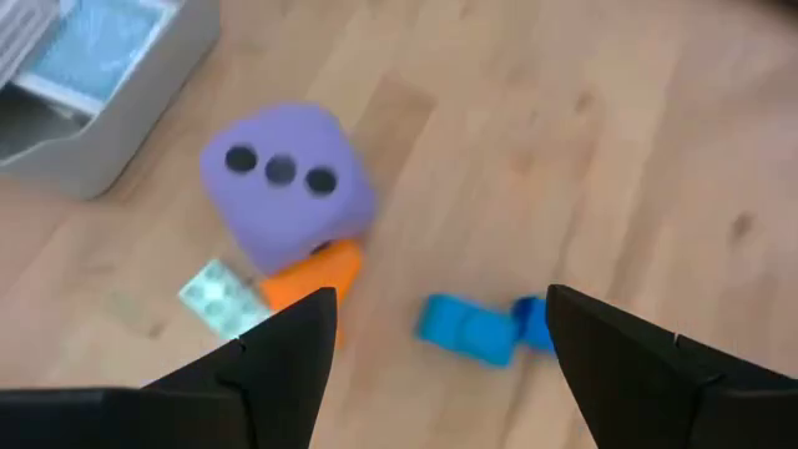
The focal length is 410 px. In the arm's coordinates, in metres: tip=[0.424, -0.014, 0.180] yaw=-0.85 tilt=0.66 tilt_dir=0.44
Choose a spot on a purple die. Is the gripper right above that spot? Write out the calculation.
Purple die: pixel (283, 173)
Spot straight below the gripper: (363, 328)
Offset right in the image: about -0.053 m
Offset up in the image: about 0.075 m
Image right, in the arm's axes = (cos(yaw), sin(yaw)) = (cos(-0.85), sin(-0.85)) = (0.660, -0.751)
Image up, in the arm's axes = (-sin(yaw), cos(yaw)) = (0.751, 0.660)
Move = offset right * image right + offset up * image up = -0.053 * (0.660, -0.751) + 0.075 * (0.751, 0.660) = (0.021, 0.089) m
New position = tip + move = (0.424, -0.014) + (0.021, 0.089) = (0.445, 0.075) m
Distance to move = sqrt(0.021^2 + 0.089^2) = 0.091 m
Lined up (within 0.02 m)? 0.091 >= 0.02, so no
